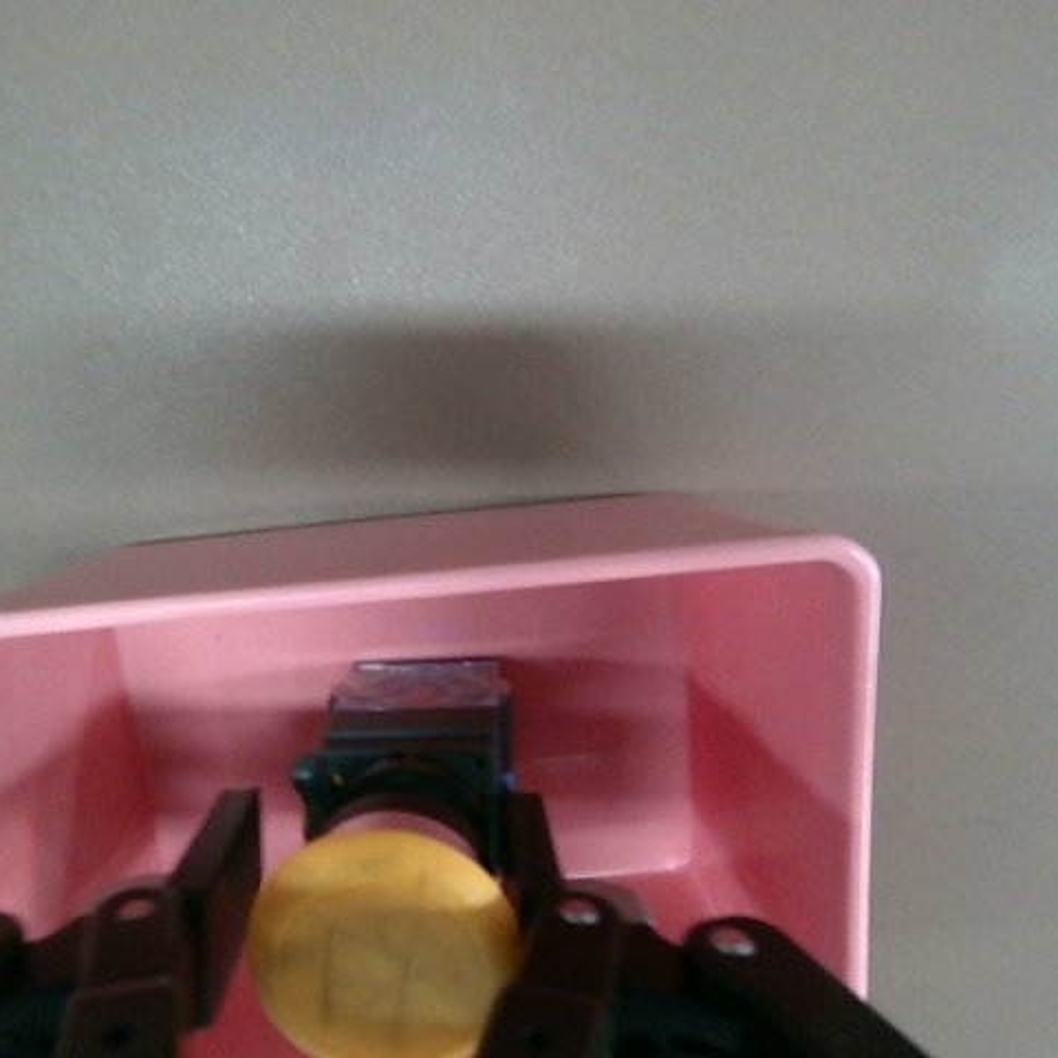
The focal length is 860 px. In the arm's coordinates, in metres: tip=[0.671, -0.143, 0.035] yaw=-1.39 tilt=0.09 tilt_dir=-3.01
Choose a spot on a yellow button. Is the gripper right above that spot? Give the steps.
Yellow button: pixel (386, 937)
Spot straight below the gripper: (385, 842)
Offset right in the image ≈ 0.004 m
Offset up in the image ≈ 0.014 m (as if seen from straight overhead; perspective puts the point's pixel below the landing spot)
Image right, in the arm's axes = (cos(yaw), sin(yaw)) = (cos(-1.39), sin(-1.39)) = (0.180, -0.984)
Image up, in the arm's axes = (-sin(yaw), cos(yaw)) = (0.984, 0.180)
Move = offset right * image right + offset up * image up = 0.004 * (0.180, -0.984) + 0.014 * (0.984, 0.180) = (0.014, -0.001) m
Goal = tip + move = (0.671, -0.143) + (0.014, -0.001) = (0.685, -0.144) m
Distance to move = sqrt(0.014^2 + (-0.001)^2) = 0.014 m
Lined up (within 0.02 m)? 0.014 < 0.02, so yes
